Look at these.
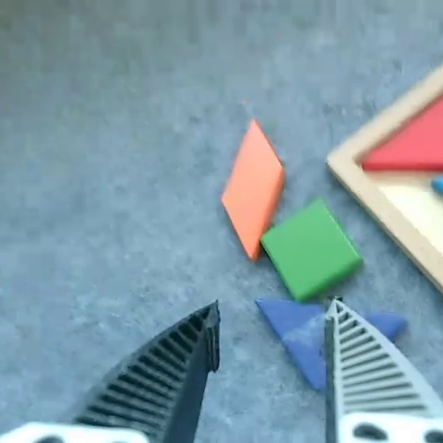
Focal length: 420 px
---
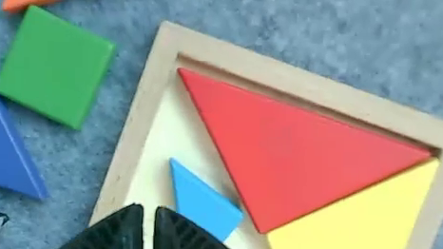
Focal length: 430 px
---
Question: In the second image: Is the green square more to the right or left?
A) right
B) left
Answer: B)

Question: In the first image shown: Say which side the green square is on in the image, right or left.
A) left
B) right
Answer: B)

